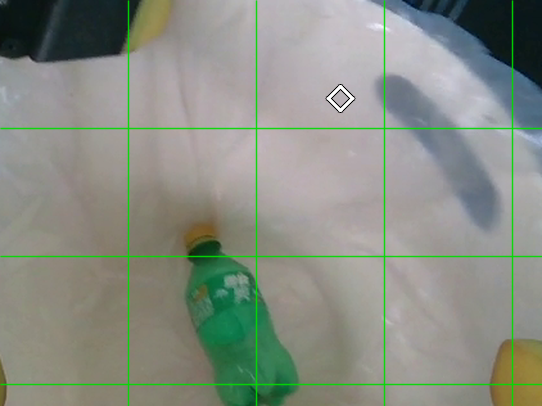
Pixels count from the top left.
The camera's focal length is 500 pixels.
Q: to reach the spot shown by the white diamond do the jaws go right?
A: Yes
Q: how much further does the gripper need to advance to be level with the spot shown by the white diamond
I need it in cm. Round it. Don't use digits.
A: Twenty centimetres
